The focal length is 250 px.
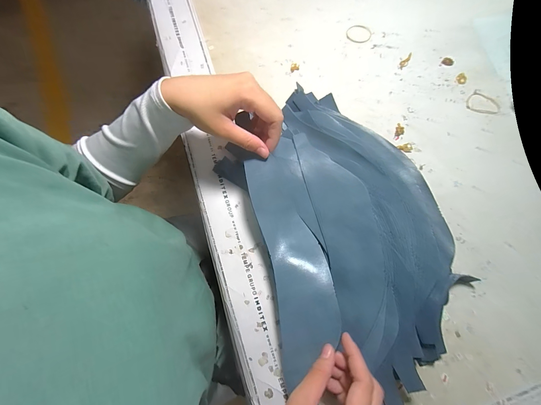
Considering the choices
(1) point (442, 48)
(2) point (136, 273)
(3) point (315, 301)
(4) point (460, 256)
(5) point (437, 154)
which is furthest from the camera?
(1) point (442, 48)

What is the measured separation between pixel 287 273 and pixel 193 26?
0.409 m

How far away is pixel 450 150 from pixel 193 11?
1.500 feet

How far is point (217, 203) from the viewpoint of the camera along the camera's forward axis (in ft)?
1.082

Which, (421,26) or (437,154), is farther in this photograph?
(421,26)

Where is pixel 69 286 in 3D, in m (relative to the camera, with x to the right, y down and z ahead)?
(-0.122, 0.051, 0.153)

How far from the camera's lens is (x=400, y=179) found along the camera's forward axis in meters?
0.307

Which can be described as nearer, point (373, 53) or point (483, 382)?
point (483, 382)

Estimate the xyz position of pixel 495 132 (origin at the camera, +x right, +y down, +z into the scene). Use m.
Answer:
(0.326, -0.102, 0.364)

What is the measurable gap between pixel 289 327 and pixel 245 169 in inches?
7.05

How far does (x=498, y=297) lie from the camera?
31.0cm

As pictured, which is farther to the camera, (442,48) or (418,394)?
(442,48)

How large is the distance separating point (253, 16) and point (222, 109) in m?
0.270

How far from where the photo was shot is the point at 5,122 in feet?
0.595

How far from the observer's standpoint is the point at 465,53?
39.8cm

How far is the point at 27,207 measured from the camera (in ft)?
0.527

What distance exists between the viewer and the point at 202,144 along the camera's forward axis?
353mm

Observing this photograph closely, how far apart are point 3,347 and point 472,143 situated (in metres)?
0.507

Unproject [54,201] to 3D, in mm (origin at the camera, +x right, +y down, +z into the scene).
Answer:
(-152, -1, 177)

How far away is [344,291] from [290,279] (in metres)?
0.068

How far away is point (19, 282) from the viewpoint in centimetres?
13.6

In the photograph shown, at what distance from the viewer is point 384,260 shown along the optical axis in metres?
0.270

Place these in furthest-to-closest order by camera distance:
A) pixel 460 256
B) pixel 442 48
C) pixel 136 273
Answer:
pixel 442 48 > pixel 460 256 > pixel 136 273
